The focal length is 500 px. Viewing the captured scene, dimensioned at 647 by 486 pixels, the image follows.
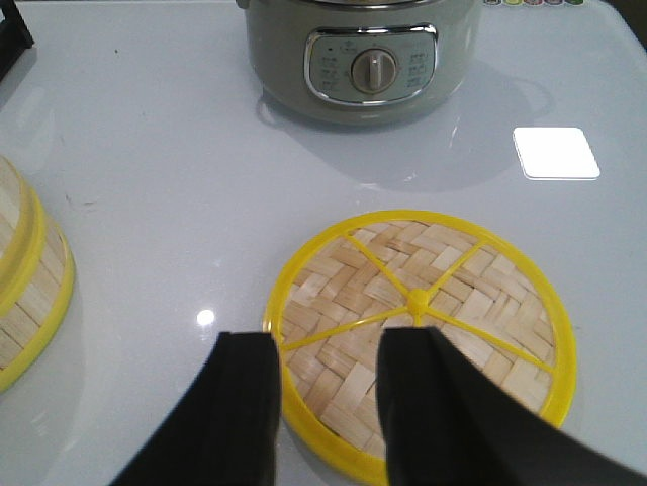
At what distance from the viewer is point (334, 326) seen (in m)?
0.34

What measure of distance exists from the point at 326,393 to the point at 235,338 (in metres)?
0.23

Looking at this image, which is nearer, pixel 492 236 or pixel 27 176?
pixel 492 236

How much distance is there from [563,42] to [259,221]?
46.1cm

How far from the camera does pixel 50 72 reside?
60.7cm

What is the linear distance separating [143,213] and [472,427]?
1.403ft

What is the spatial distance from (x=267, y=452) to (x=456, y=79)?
488 millimetres

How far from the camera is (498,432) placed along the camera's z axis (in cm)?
7.2

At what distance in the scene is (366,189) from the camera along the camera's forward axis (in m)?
0.47

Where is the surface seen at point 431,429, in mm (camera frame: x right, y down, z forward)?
(17, 31, 79)

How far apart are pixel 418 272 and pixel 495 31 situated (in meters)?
0.43

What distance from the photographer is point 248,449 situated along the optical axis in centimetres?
7.4

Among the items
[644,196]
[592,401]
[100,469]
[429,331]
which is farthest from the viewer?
[644,196]

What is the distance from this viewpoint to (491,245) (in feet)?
1.30

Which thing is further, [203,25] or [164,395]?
[203,25]

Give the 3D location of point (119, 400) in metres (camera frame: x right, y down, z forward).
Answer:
(-0.139, 0.117, 0.347)

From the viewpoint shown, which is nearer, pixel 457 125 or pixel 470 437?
pixel 470 437

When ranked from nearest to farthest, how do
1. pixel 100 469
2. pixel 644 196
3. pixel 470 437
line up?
1. pixel 470 437
2. pixel 100 469
3. pixel 644 196

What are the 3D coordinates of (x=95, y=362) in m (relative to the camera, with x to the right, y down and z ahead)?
(-0.163, 0.096, 0.365)

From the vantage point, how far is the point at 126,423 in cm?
33.7

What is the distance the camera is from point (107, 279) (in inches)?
16.20

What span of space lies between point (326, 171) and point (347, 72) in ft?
0.31

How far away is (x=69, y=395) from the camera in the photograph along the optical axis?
1.148ft
